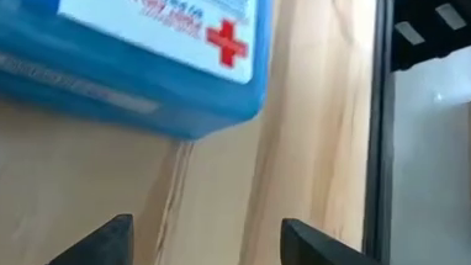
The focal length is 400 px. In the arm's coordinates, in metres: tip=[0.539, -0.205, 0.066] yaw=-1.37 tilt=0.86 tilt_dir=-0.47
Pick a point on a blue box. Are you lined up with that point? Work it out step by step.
Blue box: pixel (112, 31)
Going straight down, the gripper lands at: (123, 251)
Gap right in the picture ≈ -0.030 m
Gap up in the picture ≈ 0.057 m
Picture right, in the arm's axes = (cos(yaw), sin(yaw)) = (cos(-1.37), sin(-1.37)) = (0.199, -0.980)
Picture up, in the arm's axes = (-sin(yaw), cos(yaw)) = (0.980, 0.199)
Move = gap right · picture right + gap up · picture up = -0.030 · (0.199, -0.980) + 0.057 · (0.980, 0.199) = (0.050, 0.041) m
Goal = tip + move = (0.539, -0.205) + (0.050, 0.041) = (0.589, -0.164) m
Length of the move = √(0.050² + 0.041²) = 0.065 m
Lined up (within 0.02 m)? 0.065 ≥ 0.02, so no
